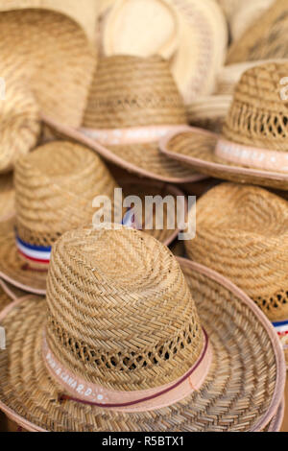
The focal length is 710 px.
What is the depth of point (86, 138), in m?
0.98
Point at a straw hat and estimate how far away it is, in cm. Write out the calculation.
Pixel: (132, 117)
Endpoints: (105, 58), (162, 180)
Span in pixels = √((162 - 105)² + (180 - 58)²) = 135 px
Actual span ≈ 18.9 cm
Distance = focal length × actual span / span in pixels = 710 × 18.9 / 135 = 99.4 cm
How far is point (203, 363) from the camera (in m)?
0.76
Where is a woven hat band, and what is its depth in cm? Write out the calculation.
Pixel: (131, 396)
Endpoints: (61, 385), (202, 383)
Span in pixels = √((202 - 61)² + (385 - 383)²) = 141 px
Actual span ≈ 14.6 cm
Distance = focal length × actual span / span in pixels = 710 × 14.6 / 141 = 73.5 cm
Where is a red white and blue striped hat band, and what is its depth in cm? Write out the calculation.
Pixel: (34, 251)
Endpoints: (16, 244), (49, 258)
Span in pixels = √((49 - 16)² + (258 - 244)²) = 36 px
Actual span ≈ 4.7 cm
Distance = focal length × actual span / span in pixels = 710 × 4.7 / 36 = 92.7 cm
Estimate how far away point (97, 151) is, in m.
0.98
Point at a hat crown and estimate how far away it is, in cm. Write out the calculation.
Pixel: (121, 309)
Endpoints: (67, 232), (171, 380)
Span in pixels = √((171 - 67)² + (380 - 232)²) = 181 px
Actual span ≈ 18.6 cm
Distance = focal length × actual span / span in pixels = 710 × 18.6 / 181 = 73.0 cm
